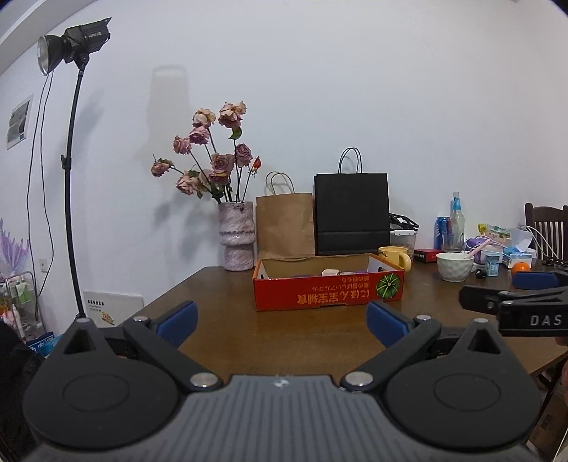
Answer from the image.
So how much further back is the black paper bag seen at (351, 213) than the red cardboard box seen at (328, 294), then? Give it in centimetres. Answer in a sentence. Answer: Subtracting the depth of the red cardboard box seen at (328, 294) from that of the black paper bag seen at (351, 213) gives 34.0 centimetres.
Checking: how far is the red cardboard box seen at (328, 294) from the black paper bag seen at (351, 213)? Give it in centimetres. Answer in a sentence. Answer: The segment joining the red cardboard box seen at (328, 294) and the black paper bag seen at (351, 213) has a length of 41.6 centimetres.
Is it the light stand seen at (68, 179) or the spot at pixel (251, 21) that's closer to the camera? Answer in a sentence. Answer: Comparing the light stand seen at (68, 179) with the spot at pixel (251, 21), the nearer to the camera is the light stand seen at (68, 179).
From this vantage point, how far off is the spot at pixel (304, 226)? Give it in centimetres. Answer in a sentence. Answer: In this image, the depth of the spot at pixel (304, 226) is roughly 92.3 centimetres.
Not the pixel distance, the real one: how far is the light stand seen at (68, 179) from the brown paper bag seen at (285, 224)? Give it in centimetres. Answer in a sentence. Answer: Taking depth into account, the light stand seen at (68, 179) and the brown paper bag seen at (285, 224) are 82.1 centimetres apart.
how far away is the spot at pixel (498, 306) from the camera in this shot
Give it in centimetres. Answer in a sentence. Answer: Measured from the camera, the spot at pixel (498, 306) is 13.0 centimetres away.
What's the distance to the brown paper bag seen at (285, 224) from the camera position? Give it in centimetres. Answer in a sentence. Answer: Measured from the camera, the brown paper bag seen at (285, 224) is 93.6 centimetres away.
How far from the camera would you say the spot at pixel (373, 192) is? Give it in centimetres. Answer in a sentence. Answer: Relative to the camera, the spot at pixel (373, 192) sits at a depth of 85.9 centimetres.
